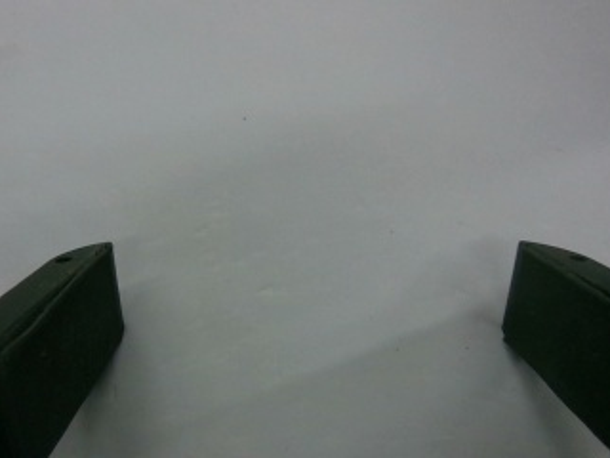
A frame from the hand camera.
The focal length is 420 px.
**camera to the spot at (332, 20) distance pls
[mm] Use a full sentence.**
The camera is separated from the spot at (332, 20) by 156 mm.

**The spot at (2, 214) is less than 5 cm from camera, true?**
No.

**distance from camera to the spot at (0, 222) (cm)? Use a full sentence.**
The spot at (0, 222) sits 10.9 cm from the camera.

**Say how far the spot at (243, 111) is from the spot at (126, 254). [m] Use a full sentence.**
Between the spot at (243, 111) and the spot at (126, 254), the distance is 0.058 m.

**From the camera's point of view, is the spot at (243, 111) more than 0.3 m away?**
No.

